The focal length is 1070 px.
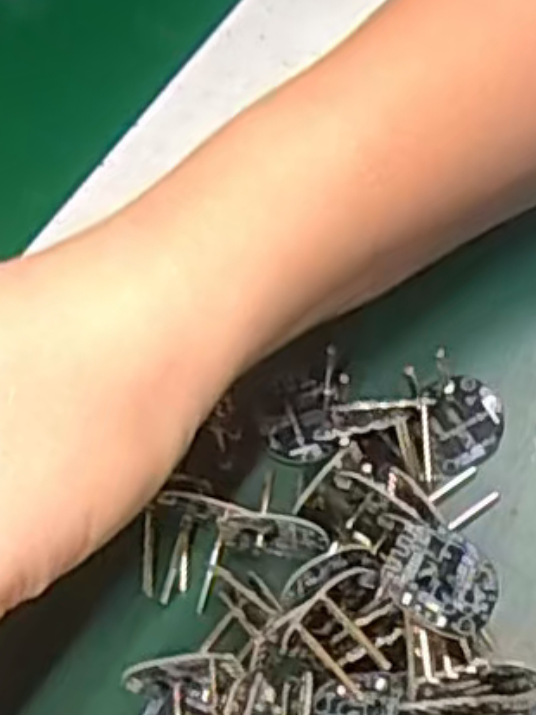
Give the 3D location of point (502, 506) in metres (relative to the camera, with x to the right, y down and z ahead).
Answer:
(0.055, 0.035, 0.245)

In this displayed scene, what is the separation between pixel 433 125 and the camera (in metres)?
0.213

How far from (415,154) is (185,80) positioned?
0.128 m

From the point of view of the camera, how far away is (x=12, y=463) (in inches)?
6.54

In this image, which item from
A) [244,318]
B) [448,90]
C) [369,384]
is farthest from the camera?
[369,384]

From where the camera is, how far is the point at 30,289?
0.583 feet

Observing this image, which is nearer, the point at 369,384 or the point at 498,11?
the point at 498,11

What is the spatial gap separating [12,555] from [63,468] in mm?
15

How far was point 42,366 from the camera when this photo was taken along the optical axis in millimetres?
171

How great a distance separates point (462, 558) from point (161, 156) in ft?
0.497

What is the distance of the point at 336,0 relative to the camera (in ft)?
1.077

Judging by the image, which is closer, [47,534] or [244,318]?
[47,534]

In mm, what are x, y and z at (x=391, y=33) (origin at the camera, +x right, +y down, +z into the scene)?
(26, -68, 224)

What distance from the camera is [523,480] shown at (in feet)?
0.811

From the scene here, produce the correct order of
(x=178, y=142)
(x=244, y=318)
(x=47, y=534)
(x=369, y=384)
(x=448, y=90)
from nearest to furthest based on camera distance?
1. (x=47, y=534)
2. (x=244, y=318)
3. (x=448, y=90)
4. (x=369, y=384)
5. (x=178, y=142)

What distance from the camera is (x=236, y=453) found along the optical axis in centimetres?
25.6

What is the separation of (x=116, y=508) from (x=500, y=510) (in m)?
0.104

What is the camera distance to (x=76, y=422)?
0.561ft

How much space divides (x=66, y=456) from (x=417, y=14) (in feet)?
0.402

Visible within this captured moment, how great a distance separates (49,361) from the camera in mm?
171

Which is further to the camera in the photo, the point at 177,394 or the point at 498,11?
the point at 498,11

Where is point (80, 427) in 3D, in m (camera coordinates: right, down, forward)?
(-0.029, 0.011, 0.171)

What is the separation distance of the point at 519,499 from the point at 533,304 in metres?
0.053
